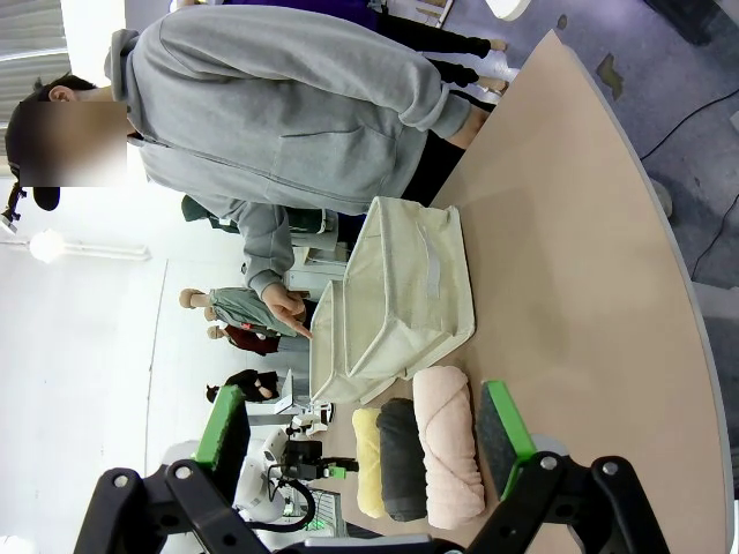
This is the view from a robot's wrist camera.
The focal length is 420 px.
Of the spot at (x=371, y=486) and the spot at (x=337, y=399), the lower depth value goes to the spot at (x=371, y=486).
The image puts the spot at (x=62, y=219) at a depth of 151.8 inches.
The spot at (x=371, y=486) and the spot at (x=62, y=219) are 190.9 inches apart.
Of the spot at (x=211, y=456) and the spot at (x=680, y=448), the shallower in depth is the spot at (x=211, y=456).
